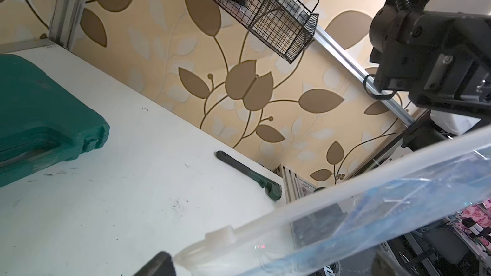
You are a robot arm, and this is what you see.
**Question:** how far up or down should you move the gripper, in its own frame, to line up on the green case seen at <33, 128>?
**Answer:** down by 2.7 cm

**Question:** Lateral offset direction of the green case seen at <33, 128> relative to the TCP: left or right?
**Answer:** left

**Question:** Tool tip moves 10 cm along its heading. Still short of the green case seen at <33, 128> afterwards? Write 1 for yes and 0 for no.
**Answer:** 1

